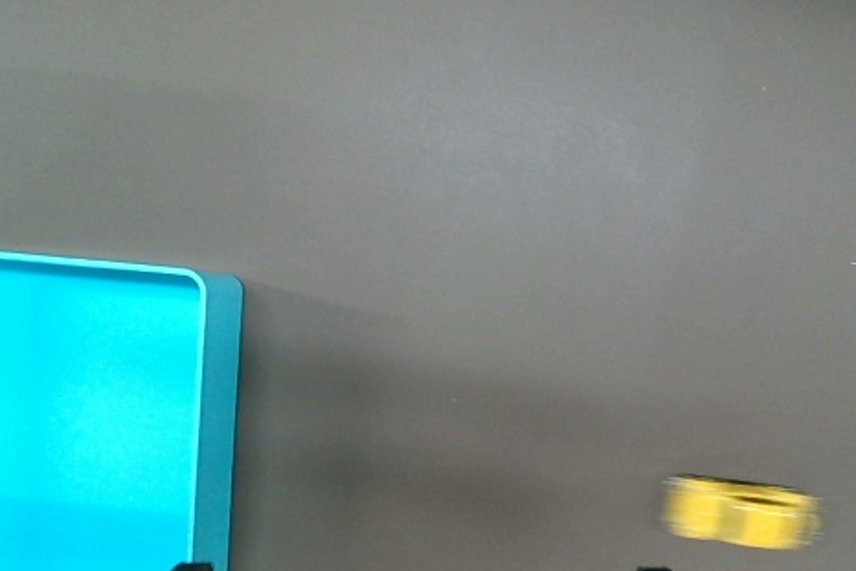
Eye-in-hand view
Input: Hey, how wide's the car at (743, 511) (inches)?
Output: 2.0
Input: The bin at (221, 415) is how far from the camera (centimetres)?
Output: 52.5
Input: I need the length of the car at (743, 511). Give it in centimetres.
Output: 12.7
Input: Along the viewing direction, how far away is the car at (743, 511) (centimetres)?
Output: 56.8
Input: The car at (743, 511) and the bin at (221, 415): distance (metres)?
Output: 0.413
